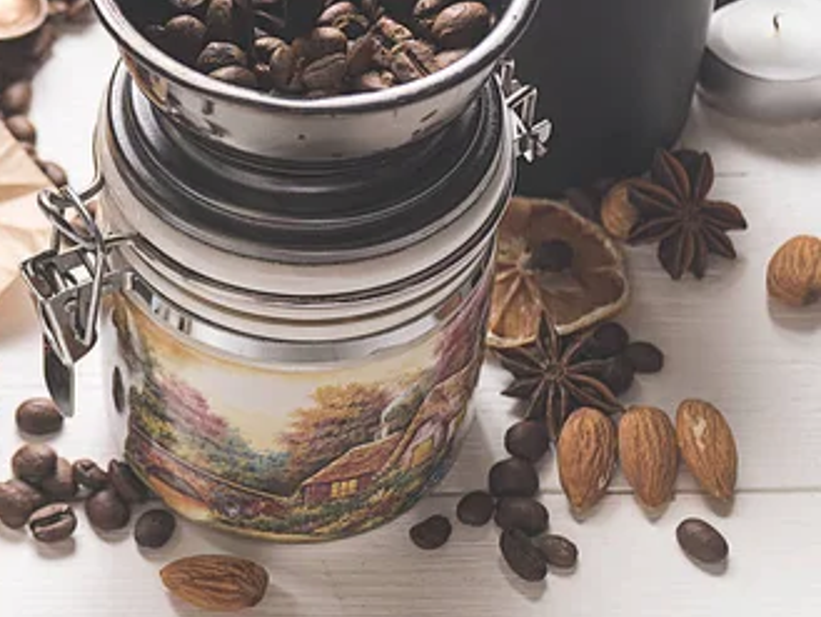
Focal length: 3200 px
Where along the depth axis is the dried orange slice at (552, 273), counting from the camera in centimetres? Round it. Say it as you would aloud.
Seventy centimetres.
